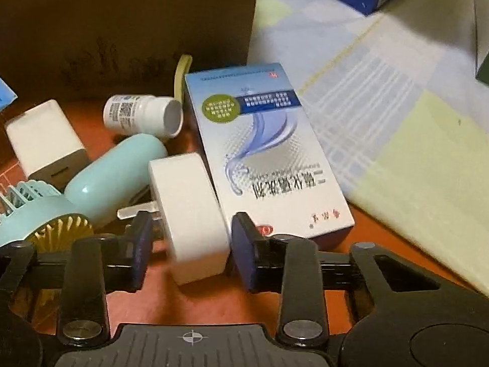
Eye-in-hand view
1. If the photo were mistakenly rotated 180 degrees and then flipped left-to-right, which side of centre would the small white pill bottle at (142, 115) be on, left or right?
Left
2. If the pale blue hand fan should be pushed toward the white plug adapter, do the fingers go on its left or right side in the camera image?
Left
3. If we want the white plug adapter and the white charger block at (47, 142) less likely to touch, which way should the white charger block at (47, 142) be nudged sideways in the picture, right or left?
Left
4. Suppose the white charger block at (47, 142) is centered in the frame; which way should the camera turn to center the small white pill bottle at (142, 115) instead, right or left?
Right
